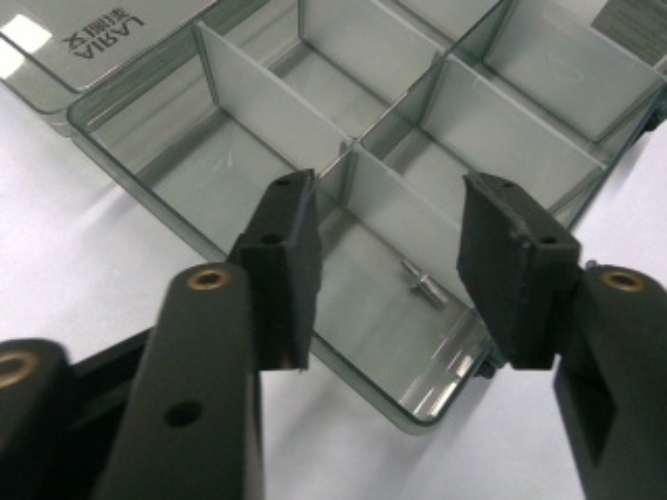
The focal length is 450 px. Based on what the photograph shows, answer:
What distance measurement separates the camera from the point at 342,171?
0.140m

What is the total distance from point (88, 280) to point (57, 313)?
0.045 feet

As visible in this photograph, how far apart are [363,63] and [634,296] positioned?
0.463 feet

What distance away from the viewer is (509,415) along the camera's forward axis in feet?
0.487

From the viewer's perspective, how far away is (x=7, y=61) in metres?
0.165

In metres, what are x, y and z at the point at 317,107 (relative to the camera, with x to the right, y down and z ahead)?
(-0.006, -0.058, 0.185)

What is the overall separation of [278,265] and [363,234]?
9.0cm

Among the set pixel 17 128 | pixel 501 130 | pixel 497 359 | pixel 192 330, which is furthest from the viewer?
pixel 17 128

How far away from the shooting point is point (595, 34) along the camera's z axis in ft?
0.504

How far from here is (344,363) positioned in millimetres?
110

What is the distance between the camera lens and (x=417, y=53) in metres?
0.154

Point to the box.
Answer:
(121, 146)

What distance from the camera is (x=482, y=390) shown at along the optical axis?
151 millimetres

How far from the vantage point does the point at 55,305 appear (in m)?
0.152

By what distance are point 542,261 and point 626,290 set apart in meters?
0.013

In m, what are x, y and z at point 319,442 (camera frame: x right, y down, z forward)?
(-0.004, 0.061, 0.143)

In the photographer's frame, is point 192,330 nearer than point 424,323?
Yes

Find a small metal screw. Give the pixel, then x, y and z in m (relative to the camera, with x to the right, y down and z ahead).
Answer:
(422, 284), at (0.032, 0.012, 0.160)
